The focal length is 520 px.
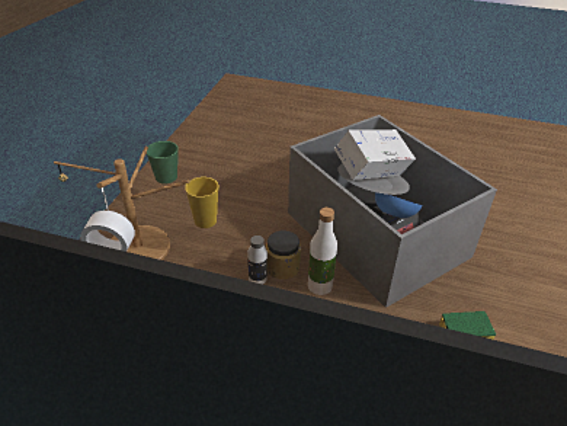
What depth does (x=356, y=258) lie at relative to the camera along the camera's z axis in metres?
1.217

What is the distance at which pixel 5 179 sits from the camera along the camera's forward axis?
2628 millimetres

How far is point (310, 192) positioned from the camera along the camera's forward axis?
129.2 centimetres

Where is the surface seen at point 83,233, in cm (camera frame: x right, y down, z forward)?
(-42.2, 4.3, 109.2)

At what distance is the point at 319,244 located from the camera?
1122 millimetres

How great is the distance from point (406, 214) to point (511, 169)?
60.0cm

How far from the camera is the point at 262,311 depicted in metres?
0.549

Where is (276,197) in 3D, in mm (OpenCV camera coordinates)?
(-18, -46, 1491)

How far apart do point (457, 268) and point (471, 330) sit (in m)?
0.223

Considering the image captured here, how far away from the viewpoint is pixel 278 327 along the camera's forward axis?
558 millimetres

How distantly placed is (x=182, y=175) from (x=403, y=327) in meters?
1.157

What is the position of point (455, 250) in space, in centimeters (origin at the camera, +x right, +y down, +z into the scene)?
(41.4, 9.1, 123.5)

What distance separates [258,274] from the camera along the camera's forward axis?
3.965 feet

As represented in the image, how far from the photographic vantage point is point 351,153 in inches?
47.75

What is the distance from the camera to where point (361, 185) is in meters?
1.219

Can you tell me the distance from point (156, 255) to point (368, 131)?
0.605 meters
